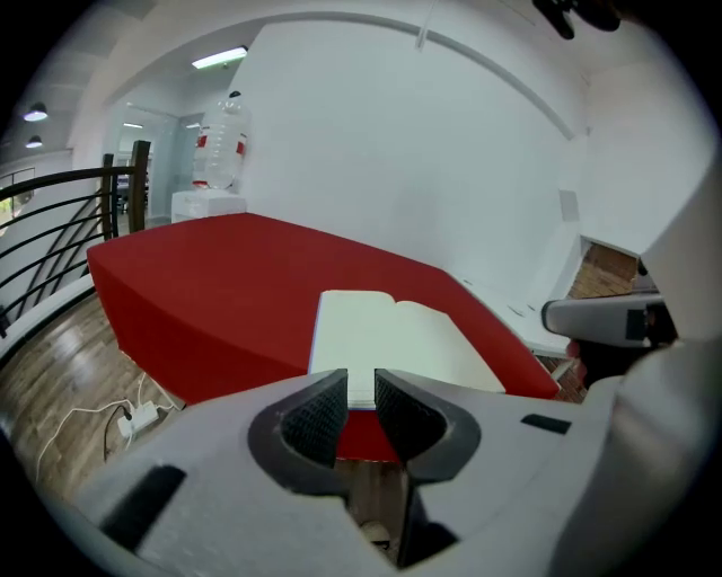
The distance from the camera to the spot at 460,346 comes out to 27.5cm.
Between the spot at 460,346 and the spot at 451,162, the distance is 92.0cm.
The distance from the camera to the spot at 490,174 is 71.1cm.
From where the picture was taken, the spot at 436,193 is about 78.3cm away.
